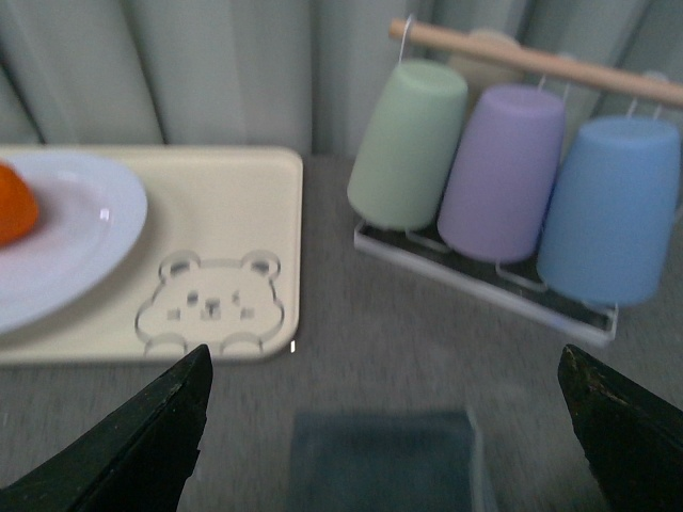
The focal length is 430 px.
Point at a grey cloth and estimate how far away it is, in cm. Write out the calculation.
Location: (384, 464)
Opposite edges: (290, 460), (483, 460)
Size in pixels = 483 - 290 = 193 px
Real size ≈ 11.6 cm
Depth = focal length × real size / size in pixels = 430 × 11.6 / 193 = 25.8 cm
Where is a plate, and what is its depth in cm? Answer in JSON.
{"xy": [75, 236], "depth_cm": 39.6}
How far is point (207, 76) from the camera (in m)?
0.447
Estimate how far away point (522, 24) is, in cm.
43.2
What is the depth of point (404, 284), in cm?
37.4
